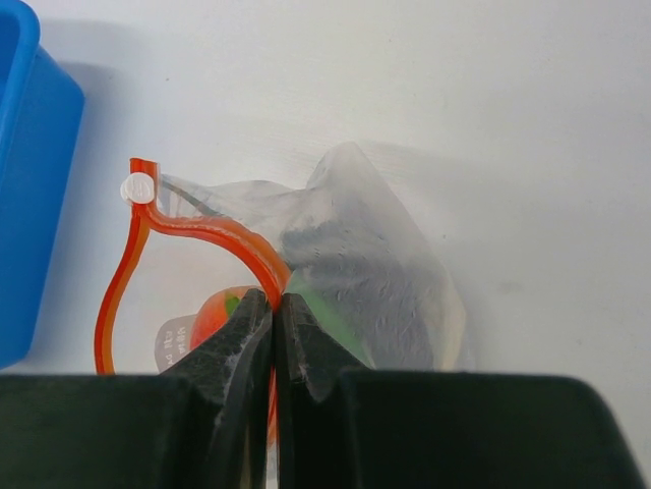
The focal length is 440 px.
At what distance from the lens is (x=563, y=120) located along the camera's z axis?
434 mm

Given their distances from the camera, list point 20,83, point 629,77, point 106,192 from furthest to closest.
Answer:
point 106,192 > point 629,77 > point 20,83

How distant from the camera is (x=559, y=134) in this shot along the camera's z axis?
433 millimetres

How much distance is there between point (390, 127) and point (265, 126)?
130mm

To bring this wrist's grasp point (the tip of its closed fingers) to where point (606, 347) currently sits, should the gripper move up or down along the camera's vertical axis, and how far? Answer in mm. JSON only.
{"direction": "down", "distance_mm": 72}

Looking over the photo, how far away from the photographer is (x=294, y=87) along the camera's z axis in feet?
1.541

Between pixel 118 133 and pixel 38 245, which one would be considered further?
pixel 118 133

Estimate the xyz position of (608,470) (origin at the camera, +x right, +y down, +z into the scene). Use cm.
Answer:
(1.9, 1.5, 3.2)

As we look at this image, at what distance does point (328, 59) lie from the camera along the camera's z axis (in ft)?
1.540

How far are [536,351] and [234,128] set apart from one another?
36.8cm

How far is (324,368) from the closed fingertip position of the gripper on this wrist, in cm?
6.9

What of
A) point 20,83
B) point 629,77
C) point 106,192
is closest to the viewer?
point 20,83

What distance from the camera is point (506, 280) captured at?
42.1cm

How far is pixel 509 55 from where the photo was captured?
44.8 cm

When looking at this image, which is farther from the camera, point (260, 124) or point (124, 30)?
point (124, 30)

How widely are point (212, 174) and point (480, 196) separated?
27.4cm

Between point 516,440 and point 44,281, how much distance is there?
0.544m

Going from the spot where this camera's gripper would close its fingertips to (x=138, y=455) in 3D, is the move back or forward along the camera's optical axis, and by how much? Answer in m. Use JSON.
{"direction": "back", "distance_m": 0.114}

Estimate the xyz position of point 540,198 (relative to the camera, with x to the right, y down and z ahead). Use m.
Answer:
(0.199, -0.043, 0.427)

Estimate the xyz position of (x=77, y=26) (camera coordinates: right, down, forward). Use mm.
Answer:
(-308, -271, 513)

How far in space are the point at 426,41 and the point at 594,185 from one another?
0.213 metres

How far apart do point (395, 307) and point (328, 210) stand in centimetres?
11.1

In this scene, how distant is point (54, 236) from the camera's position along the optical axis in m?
0.473

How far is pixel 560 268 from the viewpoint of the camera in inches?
16.43

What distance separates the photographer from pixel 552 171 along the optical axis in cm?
42.9

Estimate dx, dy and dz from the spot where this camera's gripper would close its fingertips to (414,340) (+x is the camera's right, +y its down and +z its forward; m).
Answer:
(0.098, 0.070, 0.262)

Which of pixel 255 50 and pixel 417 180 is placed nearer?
pixel 417 180
